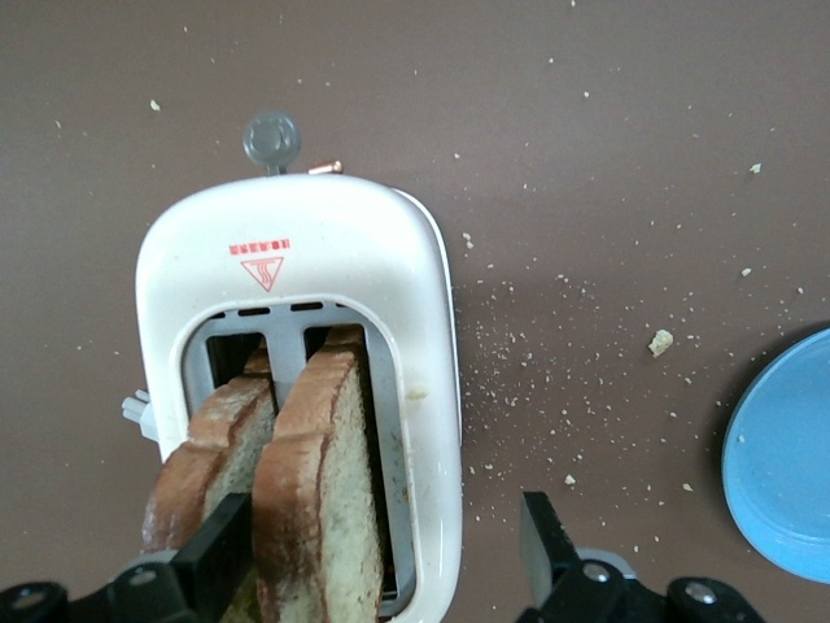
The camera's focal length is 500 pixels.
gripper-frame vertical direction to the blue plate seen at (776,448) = down
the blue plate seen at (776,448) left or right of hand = right
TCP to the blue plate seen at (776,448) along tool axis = 19cm
